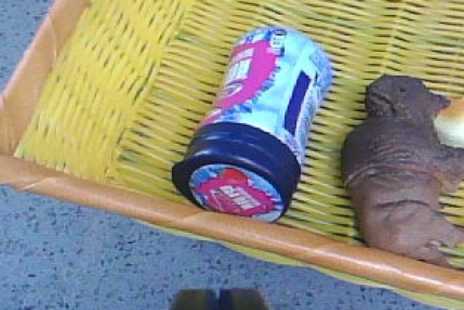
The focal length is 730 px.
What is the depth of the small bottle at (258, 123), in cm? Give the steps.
Real size ≈ 4.1 cm
Edges: (216, 102), (305, 147)
Size in pixels = √((305 - 216)² + (147 - 102)²) = 100 px
Depth = focal length × real size / size in pixels = 730 × 4.1 / 100 = 29.9 cm
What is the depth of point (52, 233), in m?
0.32
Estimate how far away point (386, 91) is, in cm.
32.0
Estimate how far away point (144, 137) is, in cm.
33.7
